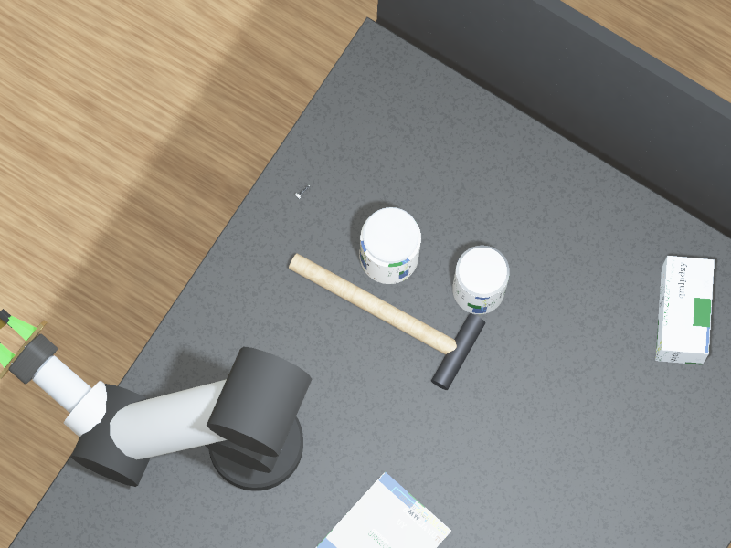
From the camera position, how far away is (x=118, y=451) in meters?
3.87

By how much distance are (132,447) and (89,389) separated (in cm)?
11.9

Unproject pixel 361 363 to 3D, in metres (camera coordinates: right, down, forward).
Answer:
(-0.006, 0.126, 4.006)

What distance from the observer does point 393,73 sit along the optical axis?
4.11m

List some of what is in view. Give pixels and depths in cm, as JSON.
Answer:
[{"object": "can", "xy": [481, 279], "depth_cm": 392.5}, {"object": "box", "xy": [684, 310], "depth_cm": 395.9}]

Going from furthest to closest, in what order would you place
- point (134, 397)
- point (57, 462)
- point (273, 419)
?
point (57, 462), point (134, 397), point (273, 419)

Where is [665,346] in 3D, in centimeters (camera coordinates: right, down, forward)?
(41.5, 10.0, 394.6)

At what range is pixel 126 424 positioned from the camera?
12.608 ft

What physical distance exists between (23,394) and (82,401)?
3.016 feet

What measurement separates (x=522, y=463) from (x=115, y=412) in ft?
1.87

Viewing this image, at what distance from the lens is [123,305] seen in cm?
482.5

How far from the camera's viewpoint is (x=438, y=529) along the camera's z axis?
393.9cm

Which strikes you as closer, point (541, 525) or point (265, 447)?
point (265, 447)

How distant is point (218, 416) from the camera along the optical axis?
11.902 ft

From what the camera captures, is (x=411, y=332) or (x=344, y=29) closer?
(x=411, y=332)

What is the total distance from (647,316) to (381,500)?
18.11 inches

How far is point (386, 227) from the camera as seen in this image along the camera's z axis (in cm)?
392.7

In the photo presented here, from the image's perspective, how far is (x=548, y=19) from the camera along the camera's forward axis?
12.638ft
